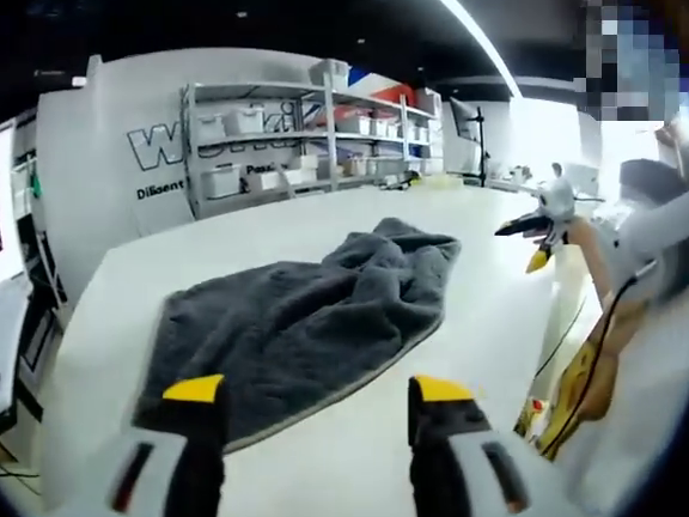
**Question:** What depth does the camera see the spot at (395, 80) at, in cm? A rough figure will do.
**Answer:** 435 cm

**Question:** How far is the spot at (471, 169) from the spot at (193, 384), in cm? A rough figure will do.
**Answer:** 259 cm

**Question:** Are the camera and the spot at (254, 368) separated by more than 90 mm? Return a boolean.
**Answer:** true

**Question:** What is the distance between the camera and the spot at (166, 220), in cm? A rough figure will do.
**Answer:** 131 cm

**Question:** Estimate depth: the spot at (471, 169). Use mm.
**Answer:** 2117 mm

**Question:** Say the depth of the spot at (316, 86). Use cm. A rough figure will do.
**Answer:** 246 cm

